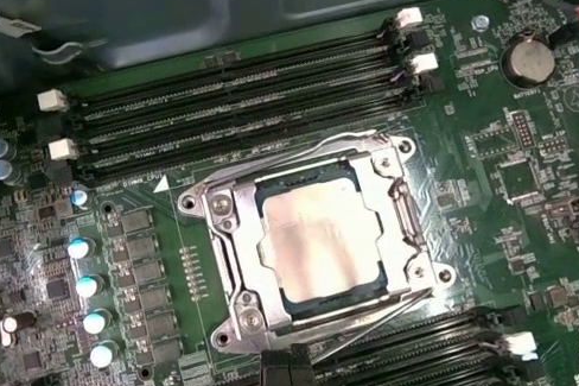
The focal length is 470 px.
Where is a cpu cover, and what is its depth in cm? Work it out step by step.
Location: (237, 241)
Edges: (219, 270), (415, 212)
Span in pixels = sqrt((415 - 219)^2 + (270 - 212)^2) = 204 px
True span ≈ 8.2 cm
Distance from the camera = focal length * true span / span in pixels = 470 * 8.2 / 204 = 18.9 cm
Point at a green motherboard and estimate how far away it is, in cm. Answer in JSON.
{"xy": [545, 219], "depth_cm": 20.0}
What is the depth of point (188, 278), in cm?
18.8
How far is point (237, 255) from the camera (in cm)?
18.6
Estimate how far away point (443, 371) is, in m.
0.18
